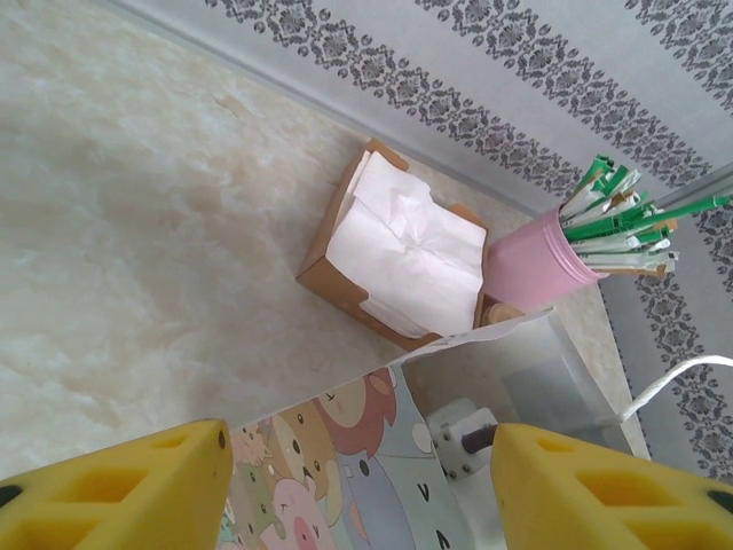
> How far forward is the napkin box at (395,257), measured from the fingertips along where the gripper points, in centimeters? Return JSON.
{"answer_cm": 40.1}
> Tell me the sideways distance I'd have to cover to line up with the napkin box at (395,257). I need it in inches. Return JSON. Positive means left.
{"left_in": -1.5}
